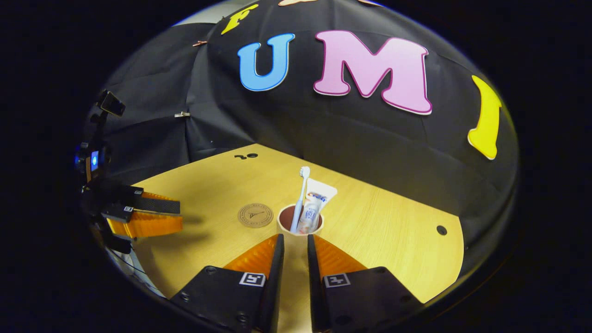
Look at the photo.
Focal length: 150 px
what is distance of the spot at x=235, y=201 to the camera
Somewhere near 36.5 cm.
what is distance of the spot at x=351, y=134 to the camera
Somewhere near 43.6 cm.
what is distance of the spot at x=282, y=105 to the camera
Somewhere near 52.3 cm.
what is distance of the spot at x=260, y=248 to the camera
Somewhere near 11.0 cm.
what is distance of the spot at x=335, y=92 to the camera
Somewhere near 38.4 cm.
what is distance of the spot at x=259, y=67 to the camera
Somewhere near 46.0 cm.
